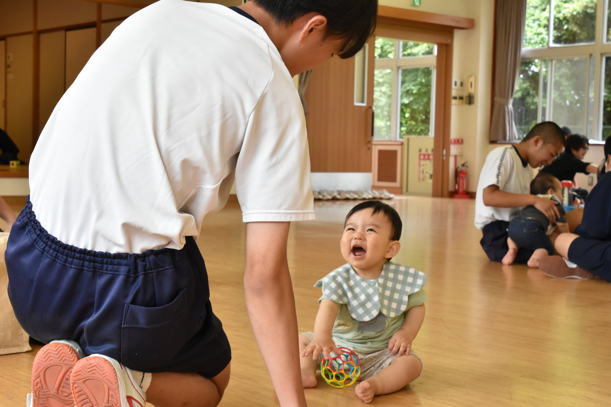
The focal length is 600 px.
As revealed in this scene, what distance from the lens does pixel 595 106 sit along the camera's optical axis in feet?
27.2

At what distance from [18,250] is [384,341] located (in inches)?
37.1

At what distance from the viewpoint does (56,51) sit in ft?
26.6

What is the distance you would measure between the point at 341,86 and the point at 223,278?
221 inches

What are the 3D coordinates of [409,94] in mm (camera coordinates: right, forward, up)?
(1806, 10367, 1901)

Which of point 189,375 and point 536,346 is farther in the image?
point 536,346

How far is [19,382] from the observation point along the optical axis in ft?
4.66

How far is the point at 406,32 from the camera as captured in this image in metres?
8.18

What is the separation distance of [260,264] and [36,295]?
33cm

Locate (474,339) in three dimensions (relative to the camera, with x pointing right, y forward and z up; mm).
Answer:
(526, 1855, -424)

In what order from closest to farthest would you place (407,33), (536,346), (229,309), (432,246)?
(536,346), (229,309), (432,246), (407,33)

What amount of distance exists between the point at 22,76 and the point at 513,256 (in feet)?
25.6

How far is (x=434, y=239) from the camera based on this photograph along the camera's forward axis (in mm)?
4156

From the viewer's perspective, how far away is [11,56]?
28.8 feet

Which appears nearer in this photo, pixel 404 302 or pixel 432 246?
pixel 404 302

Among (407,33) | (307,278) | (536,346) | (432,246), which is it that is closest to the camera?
(536,346)

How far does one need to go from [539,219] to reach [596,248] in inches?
18.0

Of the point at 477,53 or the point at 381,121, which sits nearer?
the point at 477,53

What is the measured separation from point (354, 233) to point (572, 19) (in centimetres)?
821

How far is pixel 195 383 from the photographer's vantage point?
1.03 meters

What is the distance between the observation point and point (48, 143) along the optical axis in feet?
2.86

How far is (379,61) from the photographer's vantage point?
10.5 m

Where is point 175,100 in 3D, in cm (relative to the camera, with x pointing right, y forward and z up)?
(-18, 80, 14)
